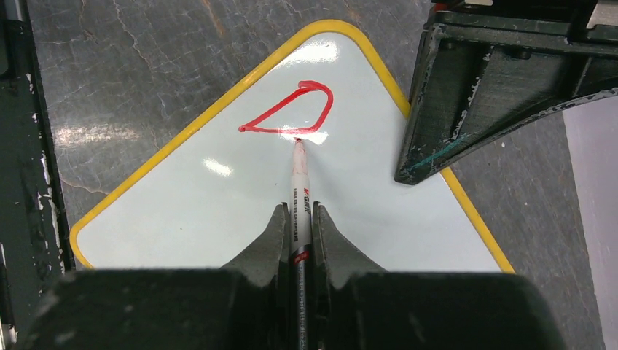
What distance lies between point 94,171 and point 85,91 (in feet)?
0.247

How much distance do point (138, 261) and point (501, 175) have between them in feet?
1.566

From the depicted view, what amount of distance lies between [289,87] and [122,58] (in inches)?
8.62

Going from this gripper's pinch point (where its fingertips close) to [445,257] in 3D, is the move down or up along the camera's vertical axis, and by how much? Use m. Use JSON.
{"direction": "down", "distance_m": 0.033}

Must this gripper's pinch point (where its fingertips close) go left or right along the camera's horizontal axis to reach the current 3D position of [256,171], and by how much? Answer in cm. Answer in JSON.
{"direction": "left", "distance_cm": 3.1}

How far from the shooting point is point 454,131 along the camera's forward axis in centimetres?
15.6

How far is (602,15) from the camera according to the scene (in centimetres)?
11.0

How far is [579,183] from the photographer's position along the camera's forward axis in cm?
52.4

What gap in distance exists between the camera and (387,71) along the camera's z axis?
164 millimetres

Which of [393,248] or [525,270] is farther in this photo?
[525,270]

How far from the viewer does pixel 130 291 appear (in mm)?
33

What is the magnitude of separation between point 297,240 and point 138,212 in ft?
0.589

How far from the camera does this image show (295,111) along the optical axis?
183mm

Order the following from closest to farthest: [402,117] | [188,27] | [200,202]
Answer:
[402,117], [200,202], [188,27]

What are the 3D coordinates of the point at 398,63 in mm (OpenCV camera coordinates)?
(119, -148, 413)

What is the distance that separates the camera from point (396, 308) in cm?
3.1

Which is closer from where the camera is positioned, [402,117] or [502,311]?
[502,311]

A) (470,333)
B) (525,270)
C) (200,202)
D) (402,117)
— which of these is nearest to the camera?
(470,333)

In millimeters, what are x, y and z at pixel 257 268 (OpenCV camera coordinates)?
(-12, 22, 75)

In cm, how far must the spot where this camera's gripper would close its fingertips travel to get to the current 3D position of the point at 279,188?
5.4

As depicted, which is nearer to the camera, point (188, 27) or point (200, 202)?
point (200, 202)

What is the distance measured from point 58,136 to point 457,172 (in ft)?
1.509

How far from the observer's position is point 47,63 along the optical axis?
282 mm

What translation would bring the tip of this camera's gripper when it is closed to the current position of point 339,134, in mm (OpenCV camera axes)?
(20, -41, 32)

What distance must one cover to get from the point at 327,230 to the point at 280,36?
31.3cm

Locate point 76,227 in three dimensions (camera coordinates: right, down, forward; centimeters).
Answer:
(-18.2, 4.1, 24.6)

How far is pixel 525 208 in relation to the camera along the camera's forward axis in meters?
0.477
